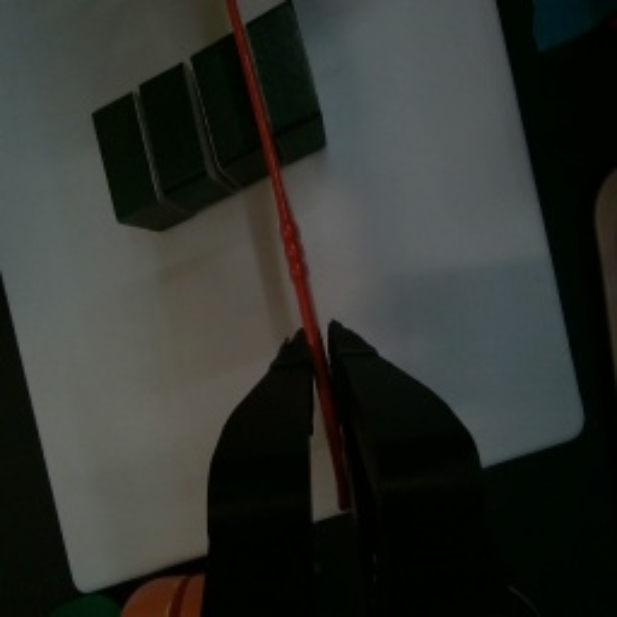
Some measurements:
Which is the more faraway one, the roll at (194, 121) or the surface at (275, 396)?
the roll at (194, 121)
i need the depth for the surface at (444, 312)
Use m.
0.180 m
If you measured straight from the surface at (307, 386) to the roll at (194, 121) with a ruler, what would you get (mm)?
102 mm
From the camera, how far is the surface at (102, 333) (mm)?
199 mm
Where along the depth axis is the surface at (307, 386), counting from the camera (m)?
0.098 m
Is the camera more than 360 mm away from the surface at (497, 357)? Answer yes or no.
no
